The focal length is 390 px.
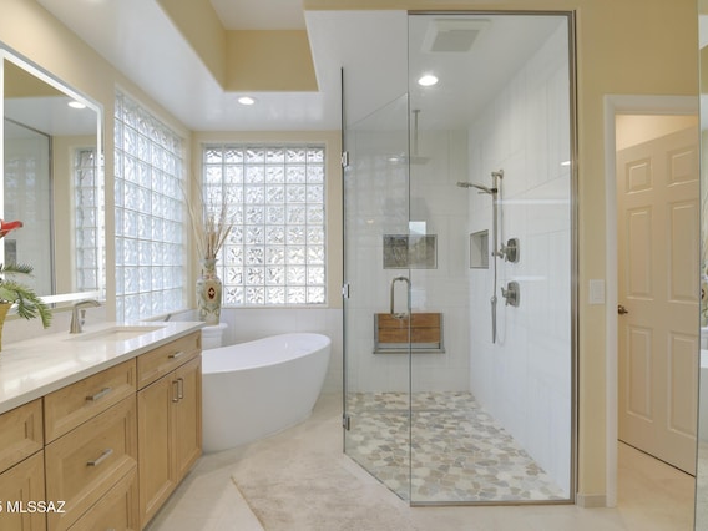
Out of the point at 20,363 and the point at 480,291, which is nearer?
the point at 20,363

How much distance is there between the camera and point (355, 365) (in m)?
2.73

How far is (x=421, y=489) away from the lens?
2.07 meters

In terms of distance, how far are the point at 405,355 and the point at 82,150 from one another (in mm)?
2268

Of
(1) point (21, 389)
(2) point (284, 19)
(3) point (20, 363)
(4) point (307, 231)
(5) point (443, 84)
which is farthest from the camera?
(4) point (307, 231)

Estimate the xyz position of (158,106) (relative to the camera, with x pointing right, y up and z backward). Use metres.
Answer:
(-1.59, 1.29, -3.17)

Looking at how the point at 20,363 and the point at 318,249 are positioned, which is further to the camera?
the point at 318,249

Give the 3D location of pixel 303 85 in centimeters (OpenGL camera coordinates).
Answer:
(-39, 138, -298)

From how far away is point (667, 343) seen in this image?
2.40 metres

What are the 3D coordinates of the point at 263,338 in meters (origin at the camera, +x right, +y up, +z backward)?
(-0.86, -0.69, -3.71)

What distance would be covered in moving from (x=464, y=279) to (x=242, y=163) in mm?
2496

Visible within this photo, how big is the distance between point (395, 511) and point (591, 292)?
148cm

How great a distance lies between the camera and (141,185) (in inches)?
120

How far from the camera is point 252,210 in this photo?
385 cm

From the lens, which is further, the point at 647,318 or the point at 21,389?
the point at 647,318

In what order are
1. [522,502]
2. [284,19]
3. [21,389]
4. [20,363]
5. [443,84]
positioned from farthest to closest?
1. [284,19]
2. [443,84]
3. [522,502]
4. [20,363]
5. [21,389]

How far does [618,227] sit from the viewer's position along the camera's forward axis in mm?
2727

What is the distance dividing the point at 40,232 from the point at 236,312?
1969 millimetres

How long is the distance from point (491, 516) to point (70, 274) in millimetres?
2540

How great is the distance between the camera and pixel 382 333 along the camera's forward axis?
2.62 m

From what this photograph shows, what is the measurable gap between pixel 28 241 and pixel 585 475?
2.97 meters

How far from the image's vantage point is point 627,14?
197cm

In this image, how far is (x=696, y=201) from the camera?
2265 mm
